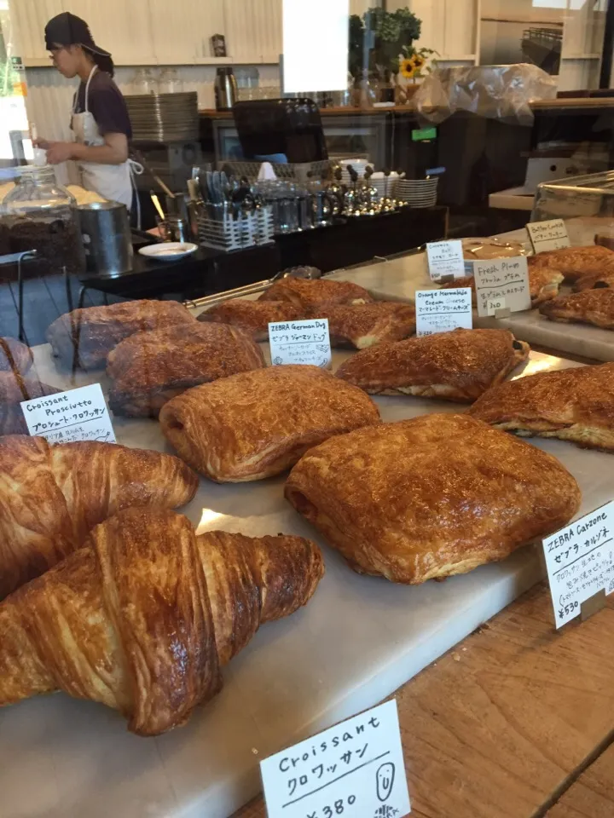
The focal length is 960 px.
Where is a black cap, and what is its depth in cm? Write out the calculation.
Pixel: (71, 34)
Opposite edges: (46, 25), (110, 54)
Span in pixels = √((110 - 46)² + (54 - 25)²) = 70 px
Physical span ≈ 24.5 cm
Distance from the camera = focal length × physical span / span in pixels = 960 × 24.5 / 70 = 336.0 cm
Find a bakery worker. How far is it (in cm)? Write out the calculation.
Pixel: (92, 111)
Opposite edges: (68, 12), (112, 199)
Span in pixels = √((112 - 68)² + (199 - 12)²) = 192 px
Physical span ≈ 73.5 cm
Distance from the camera = focal length × physical span / span in pixels = 960 × 73.5 / 192 = 367.5 cm
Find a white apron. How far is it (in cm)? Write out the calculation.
Pixel: (96, 171)
Opposite edges: (76, 95), (129, 209)
Span in pixels = √((129 - 76)² + (209 - 95)²) = 126 px
Physical span ≈ 52.2 cm
Distance from the camera = focal length × physical span / span in pixels = 960 × 52.2 / 126 = 397.7 cm
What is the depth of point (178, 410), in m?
2.988
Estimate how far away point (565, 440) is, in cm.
310.9
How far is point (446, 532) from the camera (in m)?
2.484
